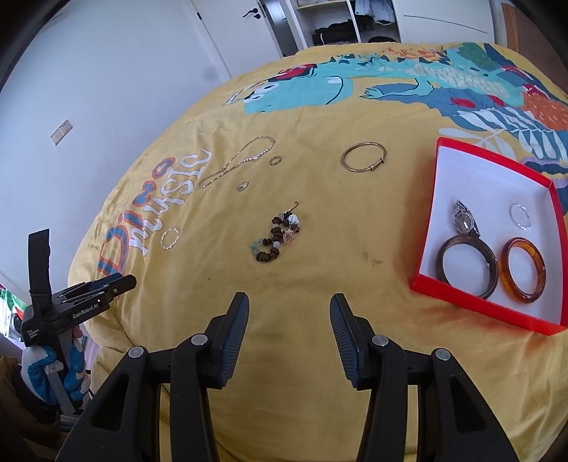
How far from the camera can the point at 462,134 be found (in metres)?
0.245

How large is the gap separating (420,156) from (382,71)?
44.3 centimetres

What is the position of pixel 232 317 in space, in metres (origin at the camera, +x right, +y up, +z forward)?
(-0.025, -0.033, 0.092)

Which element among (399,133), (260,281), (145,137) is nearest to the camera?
(260,281)

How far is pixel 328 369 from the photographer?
6.41 inches

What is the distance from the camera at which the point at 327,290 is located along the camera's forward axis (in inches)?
7.99

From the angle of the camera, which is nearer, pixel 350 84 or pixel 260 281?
pixel 260 281

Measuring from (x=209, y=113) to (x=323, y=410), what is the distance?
0.822 m

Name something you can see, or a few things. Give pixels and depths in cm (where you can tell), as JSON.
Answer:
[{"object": "amber bangle", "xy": [523, 270]}, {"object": "dark bangle", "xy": [467, 267]}, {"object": "thin gold chain necklace", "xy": [236, 162]}, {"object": "yellow bedspread", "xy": [320, 220], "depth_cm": 25.1}, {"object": "plain gold bangle", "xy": [363, 157]}, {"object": "red box", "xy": [458, 295], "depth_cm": 13.9}]

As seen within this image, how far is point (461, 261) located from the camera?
17.2 centimetres

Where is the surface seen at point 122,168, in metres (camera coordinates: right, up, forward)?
(-1.198, 0.535, 1.171)

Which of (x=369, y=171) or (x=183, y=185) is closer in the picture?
(x=369, y=171)

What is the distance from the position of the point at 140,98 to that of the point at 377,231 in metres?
1.913

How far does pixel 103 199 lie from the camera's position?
108.7 centimetres

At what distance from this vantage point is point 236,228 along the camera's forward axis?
28.7 centimetres

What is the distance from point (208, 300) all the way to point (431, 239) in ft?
0.841

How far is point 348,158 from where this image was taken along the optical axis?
297mm

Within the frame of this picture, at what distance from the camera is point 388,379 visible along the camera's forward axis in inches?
2.18
